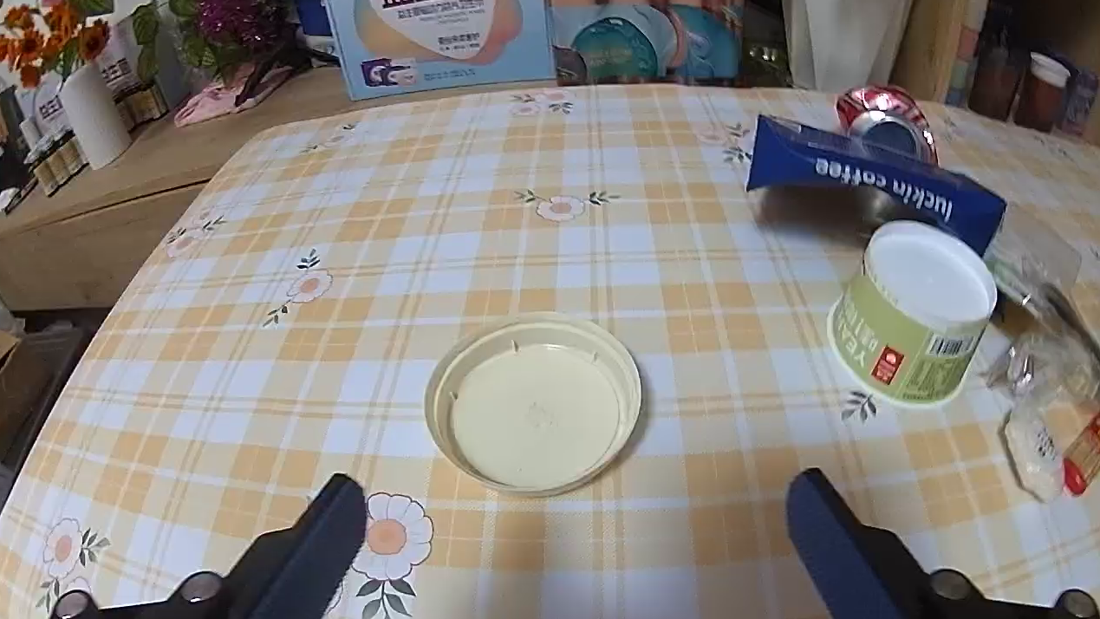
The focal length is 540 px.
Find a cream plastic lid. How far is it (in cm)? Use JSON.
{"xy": [530, 406], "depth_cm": 23.5}
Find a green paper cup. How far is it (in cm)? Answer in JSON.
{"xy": [911, 320], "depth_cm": 19.7}
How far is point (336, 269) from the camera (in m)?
0.313
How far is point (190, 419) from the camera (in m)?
0.234
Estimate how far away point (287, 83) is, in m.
0.719
